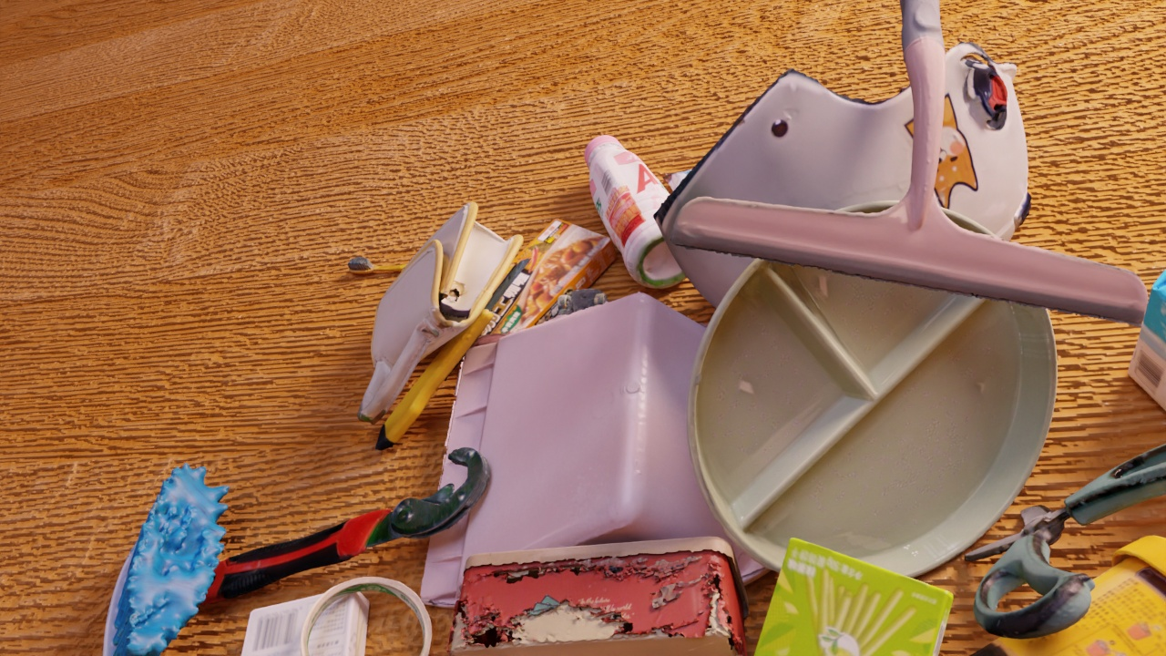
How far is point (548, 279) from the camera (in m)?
0.752
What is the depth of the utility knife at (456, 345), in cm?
68.8
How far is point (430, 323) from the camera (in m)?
0.667
